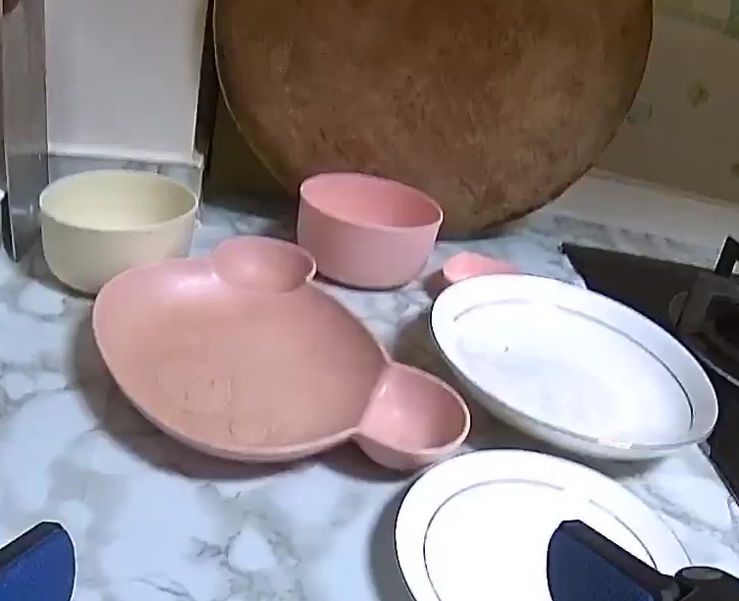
* **distance camera to the surface at (275, 0):** 53.3 cm.
* **the surface at (690, 495)-the surface at (392, 29) closer to camera:** The surface at (690, 495).
* **depth excess of the surface at (709, 125) over the surface at (593, 466):** 37.5 cm.
* **true distance the surface at (275, 0) to the surface at (709, 125):** 55.1 cm.
* **the surface at (733, 463) range from camera:** 44.9 cm.
* **sensor-to-surface at (464, 481) distance:** 37.1 cm.
